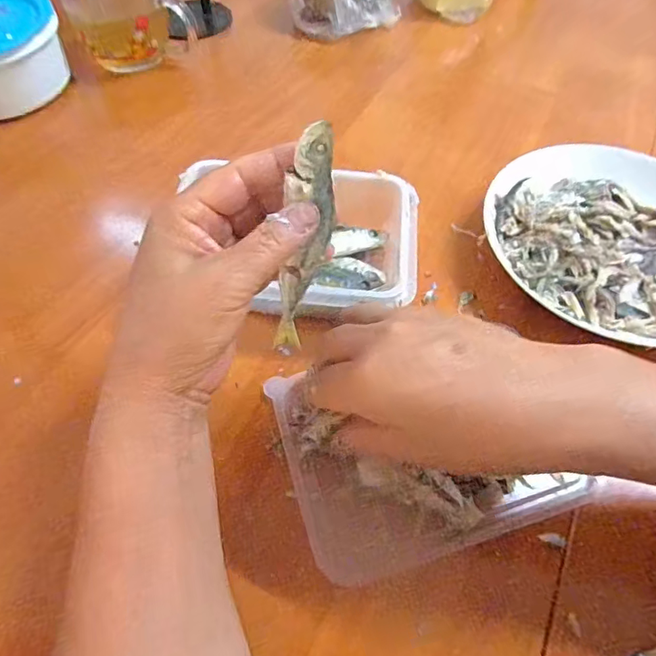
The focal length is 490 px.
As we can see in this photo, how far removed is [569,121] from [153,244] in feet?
1.544

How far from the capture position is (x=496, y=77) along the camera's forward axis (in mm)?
565

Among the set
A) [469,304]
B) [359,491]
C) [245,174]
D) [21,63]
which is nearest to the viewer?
[245,174]

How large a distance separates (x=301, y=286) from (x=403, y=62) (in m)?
0.479

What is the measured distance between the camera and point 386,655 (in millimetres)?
263

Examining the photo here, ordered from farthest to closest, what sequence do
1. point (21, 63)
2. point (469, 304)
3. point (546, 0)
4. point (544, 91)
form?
1. point (546, 0)
2. point (544, 91)
3. point (21, 63)
4. point (469, 304)

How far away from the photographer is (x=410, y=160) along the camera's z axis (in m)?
0.485

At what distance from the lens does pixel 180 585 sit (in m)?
0.221

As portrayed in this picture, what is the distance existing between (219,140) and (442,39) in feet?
1.131

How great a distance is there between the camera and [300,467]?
30.9 centimetres

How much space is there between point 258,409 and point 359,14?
50.0 cm

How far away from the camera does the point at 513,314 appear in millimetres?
366

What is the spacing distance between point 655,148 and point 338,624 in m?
0.522

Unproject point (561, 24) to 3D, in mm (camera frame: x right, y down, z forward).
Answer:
(308, -400, 625)

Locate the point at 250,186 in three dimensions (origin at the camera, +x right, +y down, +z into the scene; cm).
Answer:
(-3.8, -7.0, 23.6)

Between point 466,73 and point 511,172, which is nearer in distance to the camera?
point 511,172

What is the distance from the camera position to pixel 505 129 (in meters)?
0.504

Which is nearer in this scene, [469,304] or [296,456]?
[296,456]

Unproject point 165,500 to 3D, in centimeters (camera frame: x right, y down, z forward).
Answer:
(-7.2, 7.7, 22.3)

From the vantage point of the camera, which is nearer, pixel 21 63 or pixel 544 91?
pixel 21 63

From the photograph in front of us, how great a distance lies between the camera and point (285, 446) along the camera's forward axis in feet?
1.030

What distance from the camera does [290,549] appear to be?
0.943ft

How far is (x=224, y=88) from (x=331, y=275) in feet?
1.106
